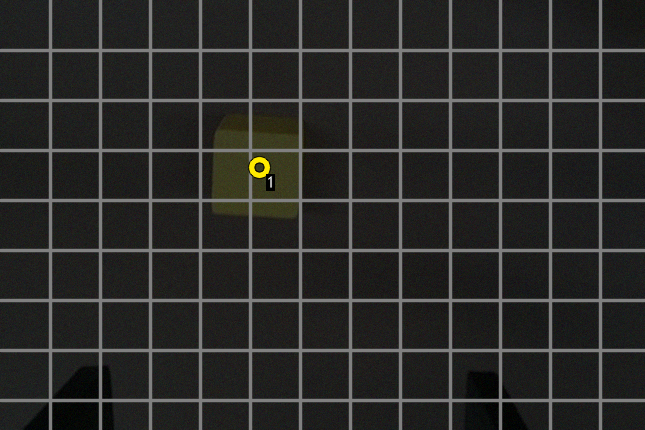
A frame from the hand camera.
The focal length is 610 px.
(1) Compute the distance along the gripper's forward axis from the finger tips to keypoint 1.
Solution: about 7.3 in
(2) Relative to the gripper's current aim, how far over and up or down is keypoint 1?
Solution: left 1.2 in, up 1.5 in
